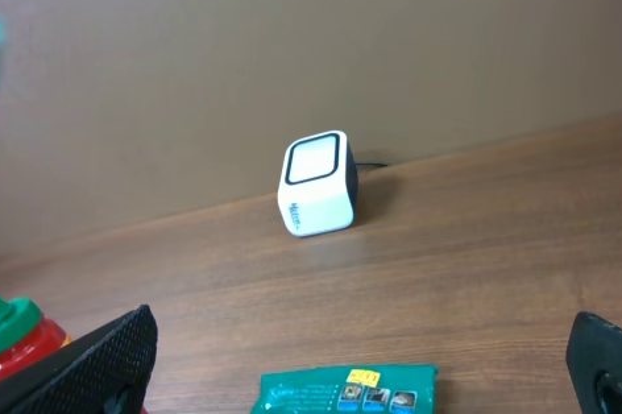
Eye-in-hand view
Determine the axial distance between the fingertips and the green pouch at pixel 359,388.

4.9 in.

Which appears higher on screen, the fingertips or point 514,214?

Point 514,214.

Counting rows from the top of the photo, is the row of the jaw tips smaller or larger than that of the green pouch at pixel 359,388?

Smaller.

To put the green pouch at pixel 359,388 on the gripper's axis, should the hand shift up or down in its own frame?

Down.

